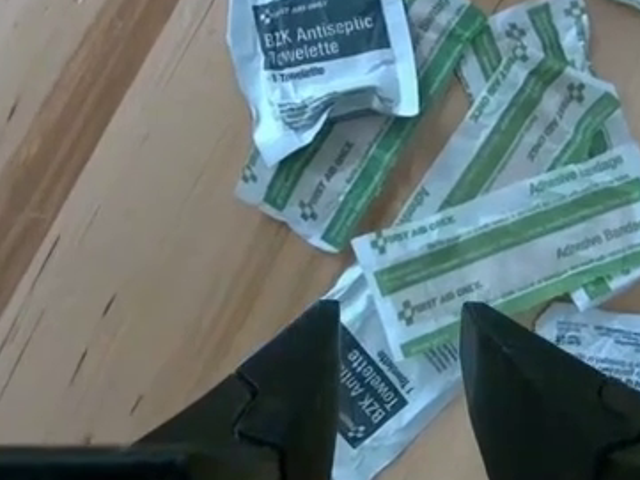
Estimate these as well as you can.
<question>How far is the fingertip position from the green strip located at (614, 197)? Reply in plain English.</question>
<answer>3.5in from the fingertips.</answer>
